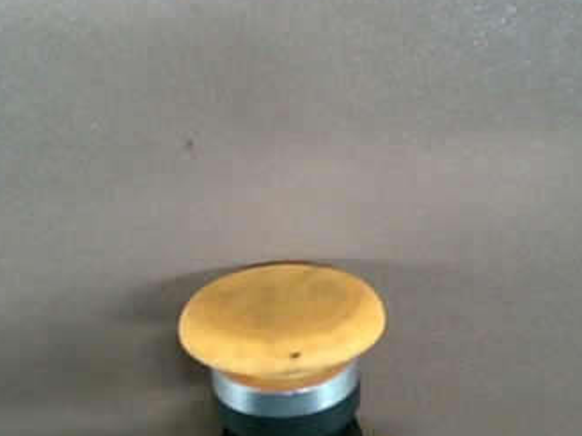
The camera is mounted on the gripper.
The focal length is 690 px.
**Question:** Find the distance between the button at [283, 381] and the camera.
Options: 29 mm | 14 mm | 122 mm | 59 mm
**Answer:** 122 mm

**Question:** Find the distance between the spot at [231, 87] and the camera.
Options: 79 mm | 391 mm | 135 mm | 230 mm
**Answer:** 135 mm

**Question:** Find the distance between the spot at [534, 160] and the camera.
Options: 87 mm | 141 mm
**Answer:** 141 mm

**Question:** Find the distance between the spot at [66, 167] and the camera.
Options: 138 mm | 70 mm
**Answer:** 138 mm

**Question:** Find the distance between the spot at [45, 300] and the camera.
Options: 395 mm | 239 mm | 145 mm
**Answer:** 145 mm

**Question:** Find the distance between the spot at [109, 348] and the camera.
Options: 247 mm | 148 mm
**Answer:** 148 mm

